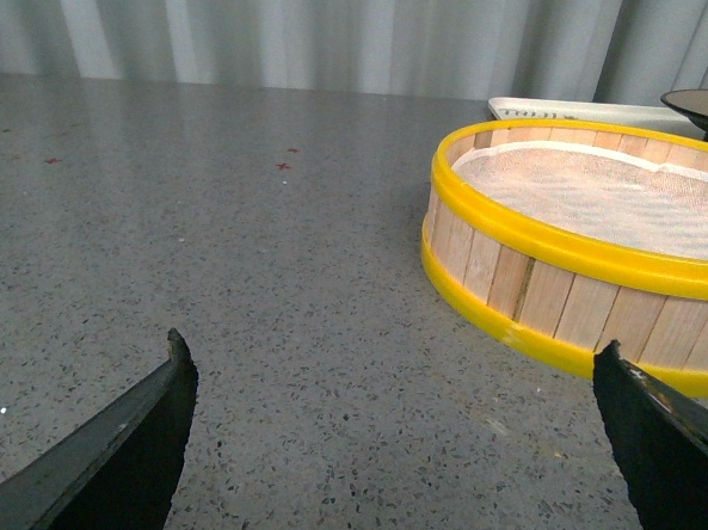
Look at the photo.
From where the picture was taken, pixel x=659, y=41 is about 65.3 cm away.
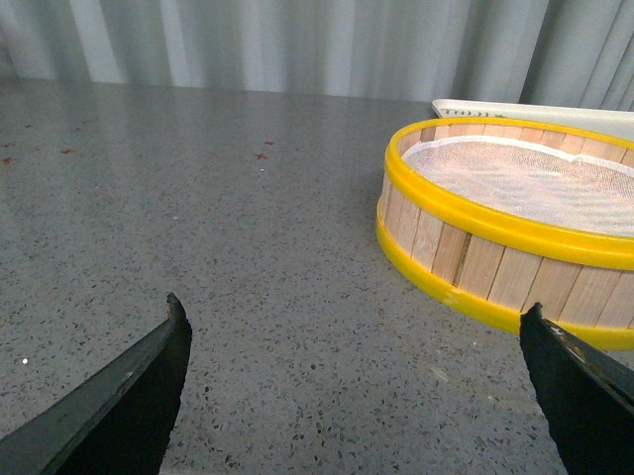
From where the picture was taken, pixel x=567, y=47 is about 64.4 cm away.
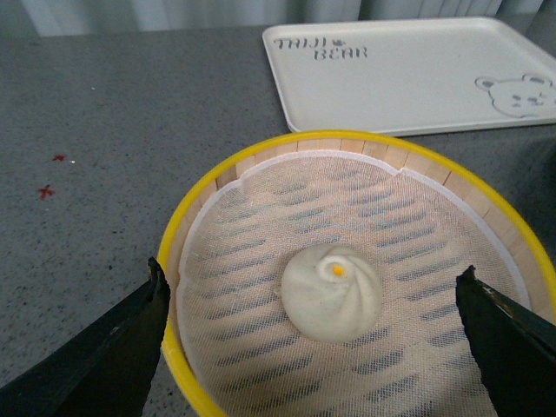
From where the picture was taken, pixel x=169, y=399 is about 19.7 cm away.
